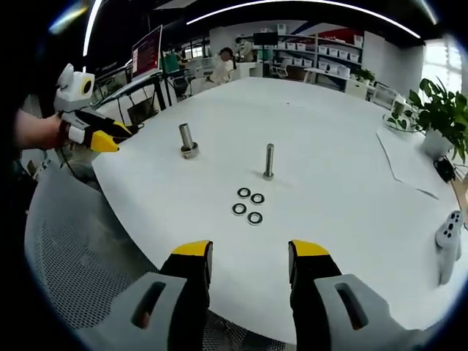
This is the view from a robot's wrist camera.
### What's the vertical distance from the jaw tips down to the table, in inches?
1.8 in

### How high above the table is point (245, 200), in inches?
0.0 in

